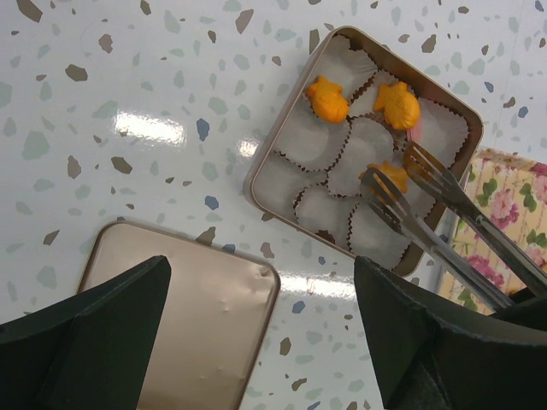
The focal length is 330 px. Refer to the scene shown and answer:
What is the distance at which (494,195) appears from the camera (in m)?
0.399

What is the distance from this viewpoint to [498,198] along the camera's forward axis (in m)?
0.400

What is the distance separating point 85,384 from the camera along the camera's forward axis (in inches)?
3.26

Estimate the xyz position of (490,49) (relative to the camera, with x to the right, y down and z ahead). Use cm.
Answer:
(25.0, -18.7, 38.9)

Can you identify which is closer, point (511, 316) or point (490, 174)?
point (511, 316)

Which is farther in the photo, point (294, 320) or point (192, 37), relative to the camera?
point (294, 320)

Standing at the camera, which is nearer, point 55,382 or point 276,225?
point 55,382

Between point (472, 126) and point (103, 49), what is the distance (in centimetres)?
36.9

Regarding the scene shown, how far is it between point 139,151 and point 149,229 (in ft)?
0.248

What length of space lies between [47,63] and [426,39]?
388 mm

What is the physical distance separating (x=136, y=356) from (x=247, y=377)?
10.76 inches

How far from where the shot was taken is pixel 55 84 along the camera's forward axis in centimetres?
30.1

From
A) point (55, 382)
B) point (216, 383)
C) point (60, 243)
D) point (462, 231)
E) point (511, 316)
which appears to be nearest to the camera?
point (55, 382)

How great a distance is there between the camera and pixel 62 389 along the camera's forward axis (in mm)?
74

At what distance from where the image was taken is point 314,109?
0.322 m

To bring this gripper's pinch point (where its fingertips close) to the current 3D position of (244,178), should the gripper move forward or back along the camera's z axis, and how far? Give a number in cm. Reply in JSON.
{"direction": "forward", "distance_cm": 19.3}

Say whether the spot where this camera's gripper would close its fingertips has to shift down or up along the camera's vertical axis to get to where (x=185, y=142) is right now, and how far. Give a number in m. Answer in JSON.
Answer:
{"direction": "up", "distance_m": 0.089}

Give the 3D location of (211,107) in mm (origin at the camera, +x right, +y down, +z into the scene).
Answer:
(-67, -100, 330)

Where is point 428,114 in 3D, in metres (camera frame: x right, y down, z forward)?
(0.162, -0.101, 0.358)

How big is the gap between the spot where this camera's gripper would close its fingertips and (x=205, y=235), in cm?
20.0

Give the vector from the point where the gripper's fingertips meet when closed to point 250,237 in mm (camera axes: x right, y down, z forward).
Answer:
(-21, 7, 198)

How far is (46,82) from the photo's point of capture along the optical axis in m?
0.300

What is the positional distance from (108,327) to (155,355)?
0.908 feet

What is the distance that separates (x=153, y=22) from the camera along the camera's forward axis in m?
0.314

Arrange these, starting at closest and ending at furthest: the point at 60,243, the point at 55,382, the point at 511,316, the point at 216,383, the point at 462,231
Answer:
the point at 55,382 < the point at 511,316 < the point at 60,243 < the point at 216,383 < the point at 462,231

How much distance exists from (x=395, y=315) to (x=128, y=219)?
288mm

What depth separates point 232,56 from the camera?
0.331 m
